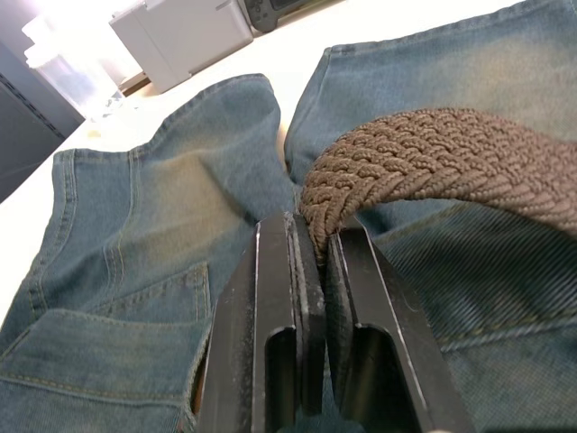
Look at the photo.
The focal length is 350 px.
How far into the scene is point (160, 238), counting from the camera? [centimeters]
Looks like 25.5 centimeters.
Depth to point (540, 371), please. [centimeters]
9.5 centimeters or so.
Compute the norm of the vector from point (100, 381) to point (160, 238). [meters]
0.100 meters or so.
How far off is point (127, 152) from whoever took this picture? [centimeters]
I'd estimate 37.4 centimeters.
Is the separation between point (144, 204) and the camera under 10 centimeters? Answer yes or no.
no
